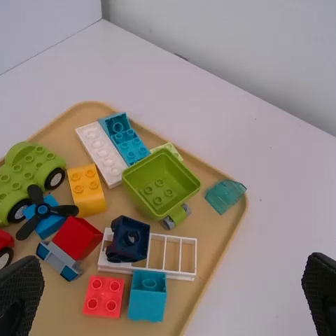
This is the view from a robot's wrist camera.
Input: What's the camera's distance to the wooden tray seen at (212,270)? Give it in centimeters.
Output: 28.6 cm
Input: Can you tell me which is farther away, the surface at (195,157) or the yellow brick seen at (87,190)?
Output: the surface at (195,157)
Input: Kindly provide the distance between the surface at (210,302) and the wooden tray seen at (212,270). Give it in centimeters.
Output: 3.1 cm
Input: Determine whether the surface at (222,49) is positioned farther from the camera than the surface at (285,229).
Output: yes
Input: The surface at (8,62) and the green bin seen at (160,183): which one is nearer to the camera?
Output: the green bin seen at (160,183)
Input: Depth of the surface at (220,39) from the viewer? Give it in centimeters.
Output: 46.8 cm
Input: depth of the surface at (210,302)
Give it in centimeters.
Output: 27.0 cm
